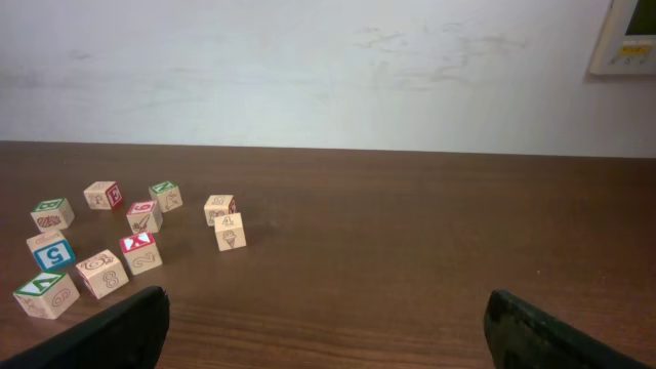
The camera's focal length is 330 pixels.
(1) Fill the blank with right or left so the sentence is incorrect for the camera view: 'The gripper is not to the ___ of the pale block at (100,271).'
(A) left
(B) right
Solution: B
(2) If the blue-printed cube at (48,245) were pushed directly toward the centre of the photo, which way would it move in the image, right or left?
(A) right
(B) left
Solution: A
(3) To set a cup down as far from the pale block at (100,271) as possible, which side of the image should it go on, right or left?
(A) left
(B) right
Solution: B
